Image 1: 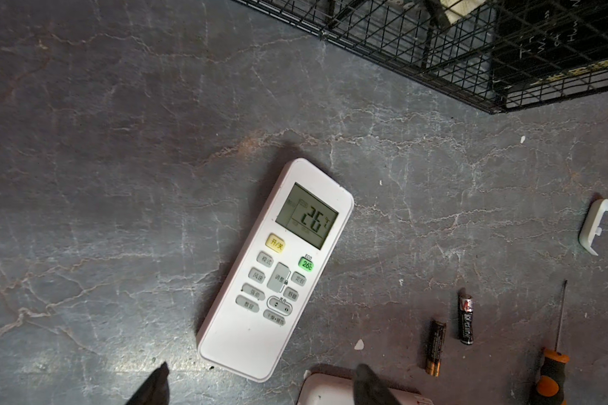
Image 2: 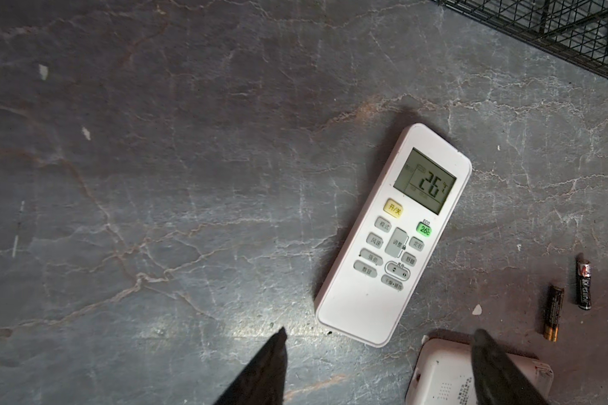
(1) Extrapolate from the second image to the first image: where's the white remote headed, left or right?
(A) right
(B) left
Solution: B
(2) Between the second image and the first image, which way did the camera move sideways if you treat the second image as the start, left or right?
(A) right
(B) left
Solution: A
